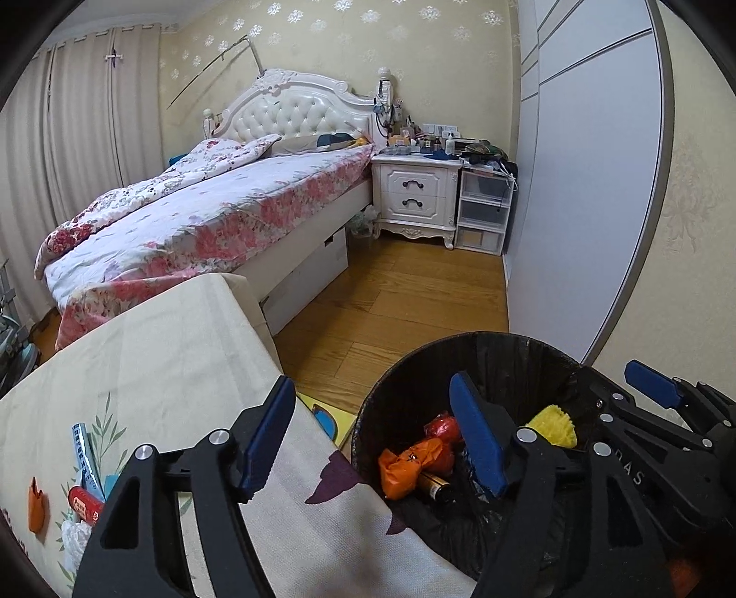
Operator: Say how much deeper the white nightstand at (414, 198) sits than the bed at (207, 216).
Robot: 0.942 meters.
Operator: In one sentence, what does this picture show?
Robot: A robot gripper's view of a bedroom, with small items on a covered table and a lined trash bin in the foreground.
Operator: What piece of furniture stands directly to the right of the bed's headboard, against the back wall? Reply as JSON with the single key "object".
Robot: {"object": "nightstand"}
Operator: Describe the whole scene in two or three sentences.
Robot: This is a bedroom with patterned wallpaper, a wooden floor and a bed with floral bedding beside a cluttered nightstand. Closed curtains hang on the left, and pale, smooth panels stand on the right. In the foreground, dark gripper fingers with blue pads hover near a cloth-covered table and a black-lined bin holding a few items.
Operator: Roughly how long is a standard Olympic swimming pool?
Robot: 50 metres
